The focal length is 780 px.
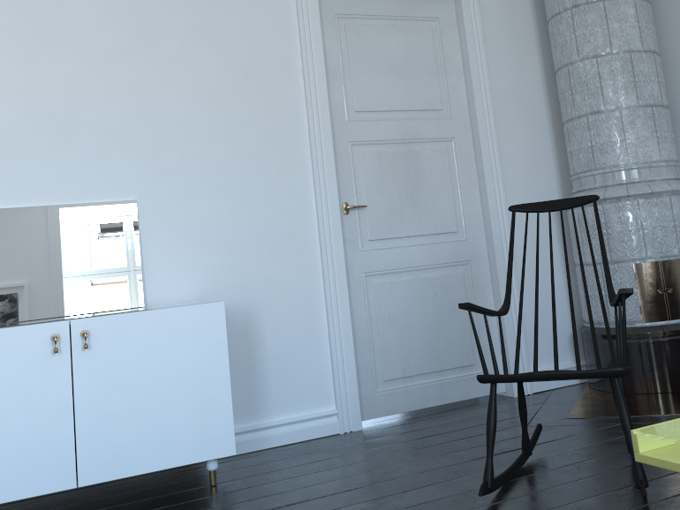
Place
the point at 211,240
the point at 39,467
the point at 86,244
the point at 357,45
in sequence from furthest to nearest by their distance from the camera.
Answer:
the point at 357,45, the point at 211,240, the point at 86,244, the point at 39,467

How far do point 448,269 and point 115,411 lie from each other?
2.02 metres

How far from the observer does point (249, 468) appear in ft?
11.7

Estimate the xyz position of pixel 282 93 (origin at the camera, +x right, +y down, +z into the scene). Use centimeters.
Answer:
(-31, -85, 406)

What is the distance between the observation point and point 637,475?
2520 millimetres

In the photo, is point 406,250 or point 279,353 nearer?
point 279,353

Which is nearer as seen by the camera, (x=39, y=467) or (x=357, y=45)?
(x=39, y=467)

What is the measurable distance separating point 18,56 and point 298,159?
1.43 m

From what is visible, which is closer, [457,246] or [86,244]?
[86,244]

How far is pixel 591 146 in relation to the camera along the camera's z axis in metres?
4.25

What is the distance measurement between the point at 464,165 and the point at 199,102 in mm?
1587

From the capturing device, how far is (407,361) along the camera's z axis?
4.30m

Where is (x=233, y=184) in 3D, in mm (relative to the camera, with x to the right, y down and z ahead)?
(-536, -355, 3940)

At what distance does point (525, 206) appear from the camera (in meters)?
3.40

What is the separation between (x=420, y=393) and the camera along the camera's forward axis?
4319 mm

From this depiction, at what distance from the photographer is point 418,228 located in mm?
4371

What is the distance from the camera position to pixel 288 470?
3456 mm

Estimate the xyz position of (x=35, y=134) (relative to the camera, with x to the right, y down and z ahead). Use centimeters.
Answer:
(-140, -56, 361)

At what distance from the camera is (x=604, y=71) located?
13.7 ft

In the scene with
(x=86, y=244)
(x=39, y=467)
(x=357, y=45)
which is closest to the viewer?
(x=39, y=467)

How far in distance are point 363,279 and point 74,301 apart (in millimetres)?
1456

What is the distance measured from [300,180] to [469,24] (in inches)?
56.8

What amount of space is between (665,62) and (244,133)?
2.53 metres
